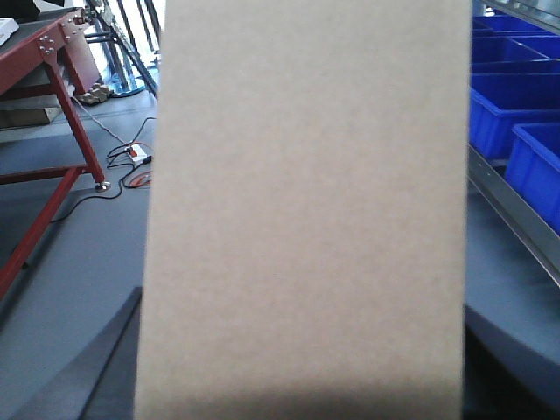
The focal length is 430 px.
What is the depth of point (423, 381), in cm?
7.2
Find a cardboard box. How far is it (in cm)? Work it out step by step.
Pixel: (306, 220)
Edge pixels: (150, 206), (465, 213)
Span in the image = √((465 - 150)² + (213 - 206)²) = 315 px
Real span ≈ 5.4 cm
Depth = focal length × real span / span in the image = 430 × 5.4 / 315 = 7.4 cm
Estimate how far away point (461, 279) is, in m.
0.074
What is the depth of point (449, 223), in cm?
7.5
